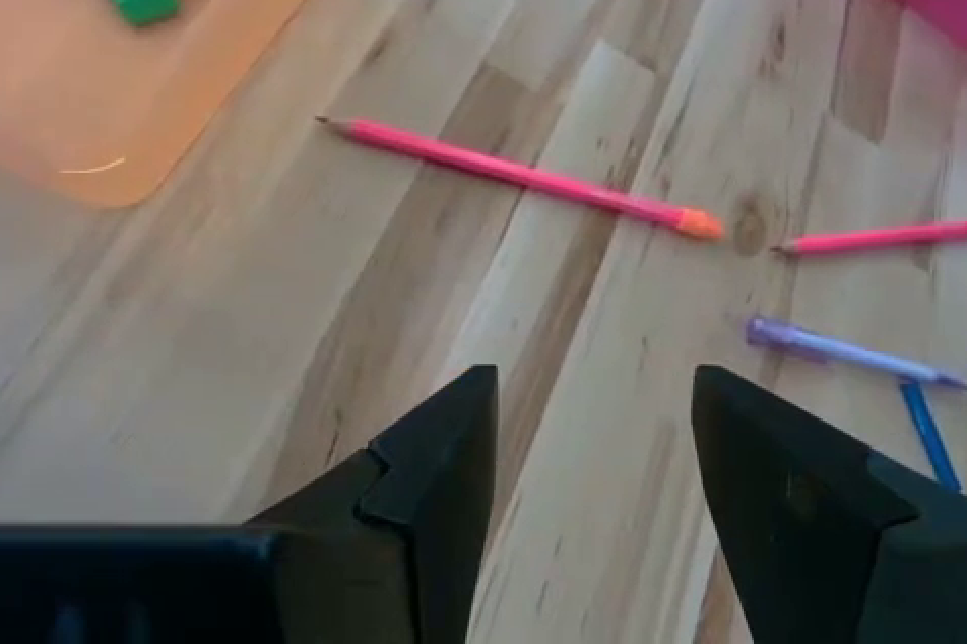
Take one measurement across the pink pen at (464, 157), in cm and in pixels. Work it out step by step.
Real size ≈ 18.5 cm
Edges: (319, 116), (722, 230)
Size in the image = √((722 - 319)² + (230 - 116)²) = 419 px
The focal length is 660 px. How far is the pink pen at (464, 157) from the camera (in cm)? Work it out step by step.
Depth = focal length × real size / size in the image = 660 × 18.5 / 419 = 29.1 cm
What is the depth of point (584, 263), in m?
0.287
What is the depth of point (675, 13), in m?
0.357
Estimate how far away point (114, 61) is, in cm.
24.6
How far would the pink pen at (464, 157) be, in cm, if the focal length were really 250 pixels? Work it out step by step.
Depth = focal length × real size / size in the image = 250 × 18.5 / 419 = 11.0 cm
